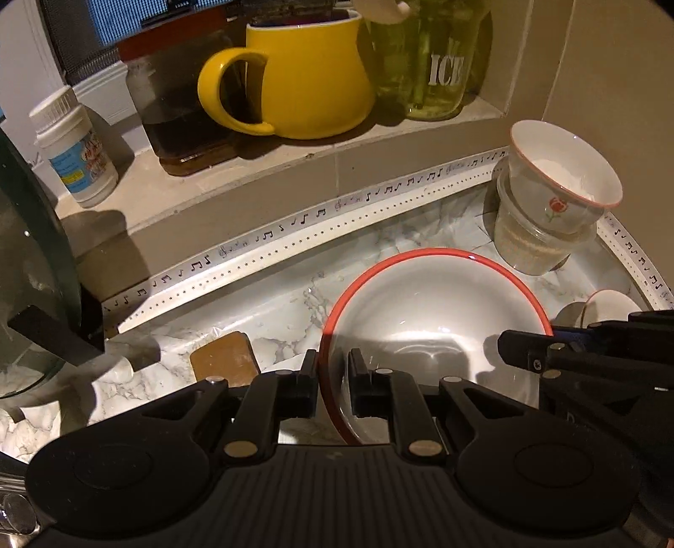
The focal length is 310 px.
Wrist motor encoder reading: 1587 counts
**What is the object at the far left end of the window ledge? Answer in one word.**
Bottle

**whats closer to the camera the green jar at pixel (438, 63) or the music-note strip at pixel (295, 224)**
The green jar

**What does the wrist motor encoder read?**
1587 counts

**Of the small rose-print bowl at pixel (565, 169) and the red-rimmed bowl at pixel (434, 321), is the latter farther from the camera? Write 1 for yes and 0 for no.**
0

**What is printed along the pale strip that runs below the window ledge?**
It has a row of black music notes printed along it.

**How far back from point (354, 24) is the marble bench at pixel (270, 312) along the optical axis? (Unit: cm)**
13.3 cm

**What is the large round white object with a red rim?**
A bowl

